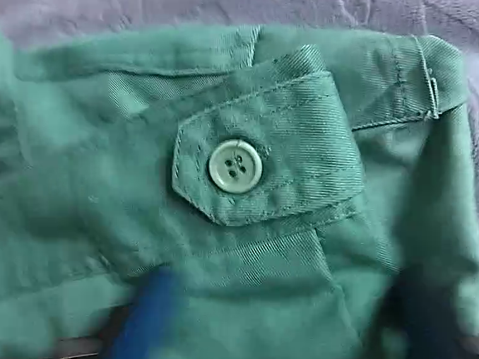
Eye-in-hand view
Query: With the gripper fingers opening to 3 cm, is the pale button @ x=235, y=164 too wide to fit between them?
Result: No
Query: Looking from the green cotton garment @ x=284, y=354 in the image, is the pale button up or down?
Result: Up
